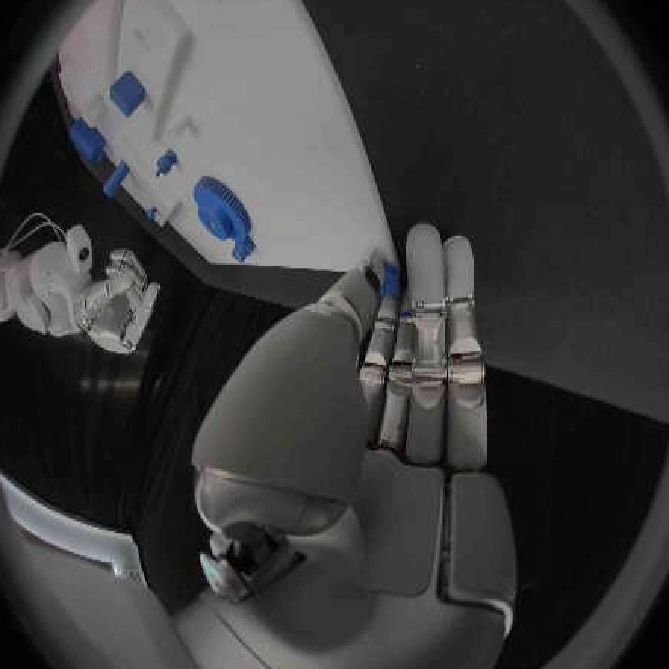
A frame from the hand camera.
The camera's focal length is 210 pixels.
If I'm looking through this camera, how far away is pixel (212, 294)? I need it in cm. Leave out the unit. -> 123.6
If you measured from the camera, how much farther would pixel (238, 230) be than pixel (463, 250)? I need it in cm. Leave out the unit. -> 7.1
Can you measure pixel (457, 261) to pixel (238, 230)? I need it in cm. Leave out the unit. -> 17.1
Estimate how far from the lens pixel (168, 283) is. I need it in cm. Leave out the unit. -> 95.8
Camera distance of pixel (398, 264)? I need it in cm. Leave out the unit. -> 13.1
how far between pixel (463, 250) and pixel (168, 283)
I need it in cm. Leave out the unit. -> 137.5
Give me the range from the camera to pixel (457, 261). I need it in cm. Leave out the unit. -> 9.2
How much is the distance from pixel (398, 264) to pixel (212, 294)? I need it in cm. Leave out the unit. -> 142.0
